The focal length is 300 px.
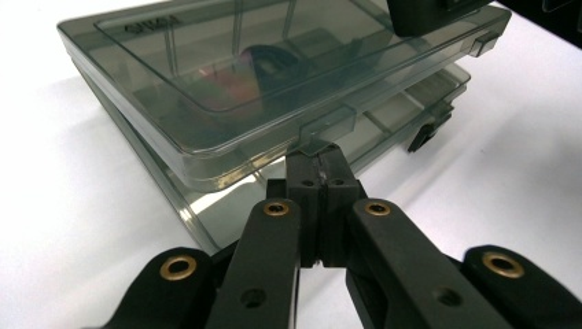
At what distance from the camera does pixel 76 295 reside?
12.1 centimetres

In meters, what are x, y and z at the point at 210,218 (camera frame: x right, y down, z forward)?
(-0.040, 0.027, 0.148)

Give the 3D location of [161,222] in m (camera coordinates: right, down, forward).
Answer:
(-0.063, 0.028, 0.144)

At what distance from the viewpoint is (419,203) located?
18.2 centimetres

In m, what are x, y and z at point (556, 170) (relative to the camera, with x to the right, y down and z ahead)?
(0.205, 0.005, 0.228)

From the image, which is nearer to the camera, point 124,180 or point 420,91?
point 124,180

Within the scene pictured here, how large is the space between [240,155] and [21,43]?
20.5 centimetres

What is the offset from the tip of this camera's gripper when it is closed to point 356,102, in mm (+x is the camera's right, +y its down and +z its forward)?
(12, -23, -11)

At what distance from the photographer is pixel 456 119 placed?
0.237 metres

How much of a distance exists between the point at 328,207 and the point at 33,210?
0.459 feet

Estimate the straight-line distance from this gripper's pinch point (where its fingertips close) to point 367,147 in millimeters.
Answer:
97

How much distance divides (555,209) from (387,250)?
222 mm

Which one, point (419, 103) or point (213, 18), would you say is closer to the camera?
point (213, 18)

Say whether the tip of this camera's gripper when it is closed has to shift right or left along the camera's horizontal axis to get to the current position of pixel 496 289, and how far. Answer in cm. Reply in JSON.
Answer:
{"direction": "right", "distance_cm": 2.5}

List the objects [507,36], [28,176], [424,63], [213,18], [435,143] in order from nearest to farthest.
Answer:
[424,63]
[28,176]
[213,18]
[435,143]
[507,36]

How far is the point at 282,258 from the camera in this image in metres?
0.055

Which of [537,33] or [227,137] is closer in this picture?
[227,137]

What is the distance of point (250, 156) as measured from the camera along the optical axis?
0.081 m

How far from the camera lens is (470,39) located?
141mm

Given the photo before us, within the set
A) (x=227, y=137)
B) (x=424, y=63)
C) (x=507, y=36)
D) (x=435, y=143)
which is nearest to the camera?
(x=227, y=137)

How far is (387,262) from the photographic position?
2.12 inches

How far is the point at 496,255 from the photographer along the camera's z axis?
0.056 metres

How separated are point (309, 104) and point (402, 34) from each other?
6.1 cm

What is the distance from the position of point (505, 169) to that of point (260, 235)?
226 millimetres

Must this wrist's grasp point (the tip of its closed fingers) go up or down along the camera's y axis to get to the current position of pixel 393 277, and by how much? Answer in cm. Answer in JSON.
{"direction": "down", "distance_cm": 1.8}

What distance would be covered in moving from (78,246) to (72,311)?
0.027 meters

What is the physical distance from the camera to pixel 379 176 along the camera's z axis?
0.614ft
